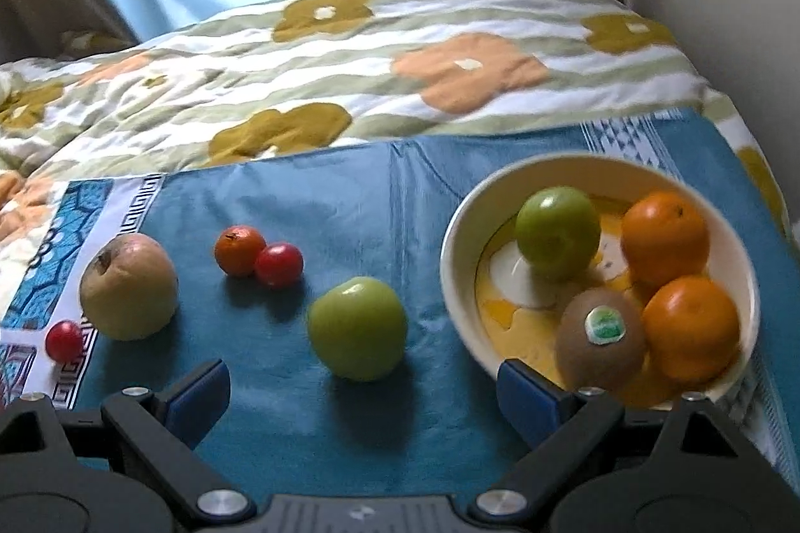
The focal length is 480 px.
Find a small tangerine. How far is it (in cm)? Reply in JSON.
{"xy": [241, 250], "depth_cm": 31.3}
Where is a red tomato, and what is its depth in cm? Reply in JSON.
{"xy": [279, 264], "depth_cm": 30.4}
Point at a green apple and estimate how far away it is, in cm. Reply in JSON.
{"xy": [357, 328], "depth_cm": 23.6}
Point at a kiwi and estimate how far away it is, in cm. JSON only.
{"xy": [601, 339], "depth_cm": 20.4}
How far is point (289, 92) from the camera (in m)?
0.84
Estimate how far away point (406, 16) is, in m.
0.99
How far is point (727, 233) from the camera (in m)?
0.24
